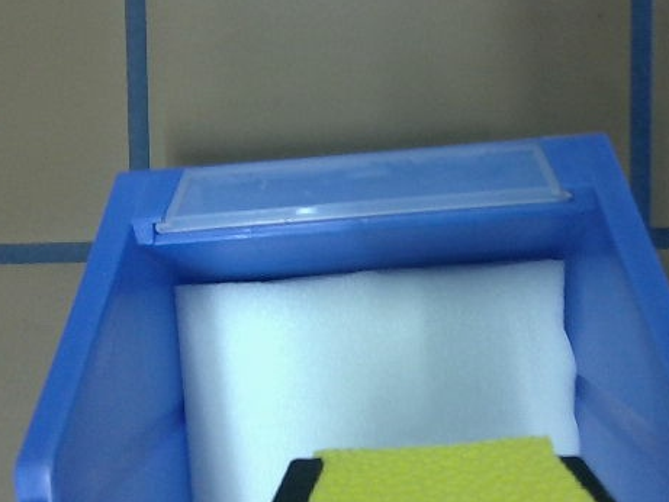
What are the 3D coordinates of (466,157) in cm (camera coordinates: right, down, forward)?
(5.3, -3.8, 26.6)

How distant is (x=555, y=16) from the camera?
307mm

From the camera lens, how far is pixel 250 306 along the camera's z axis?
293mm

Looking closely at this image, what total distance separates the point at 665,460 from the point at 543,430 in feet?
0.299

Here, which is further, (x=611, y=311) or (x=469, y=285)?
(x=469, y=285)

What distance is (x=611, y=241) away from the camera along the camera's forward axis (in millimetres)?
228

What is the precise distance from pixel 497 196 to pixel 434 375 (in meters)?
0.086

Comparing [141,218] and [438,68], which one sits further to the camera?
[438,68]

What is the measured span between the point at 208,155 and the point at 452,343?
0.146 m

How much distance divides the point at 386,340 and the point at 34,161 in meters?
0.193

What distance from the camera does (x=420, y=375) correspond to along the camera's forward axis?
0.947 ft

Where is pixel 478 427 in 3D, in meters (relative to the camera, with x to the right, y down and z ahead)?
(0.062, 0.076, 0.287)

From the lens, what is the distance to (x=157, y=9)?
32.6cm

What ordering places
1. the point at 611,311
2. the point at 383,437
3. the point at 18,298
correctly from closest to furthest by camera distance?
1. the point at 611,311
2. the point at 383,437
3. the point at 18,298

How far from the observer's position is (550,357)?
28.1cm

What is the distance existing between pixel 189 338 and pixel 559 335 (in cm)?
15.9

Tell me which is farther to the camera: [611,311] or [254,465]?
[254,465]

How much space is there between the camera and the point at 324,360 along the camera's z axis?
0.958ft

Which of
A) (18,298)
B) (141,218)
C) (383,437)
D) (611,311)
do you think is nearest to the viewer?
(611,311)

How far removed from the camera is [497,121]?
0.313 meters

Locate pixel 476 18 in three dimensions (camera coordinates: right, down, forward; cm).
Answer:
(6.7, -10.9, 31.1)

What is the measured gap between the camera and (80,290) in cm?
23.8
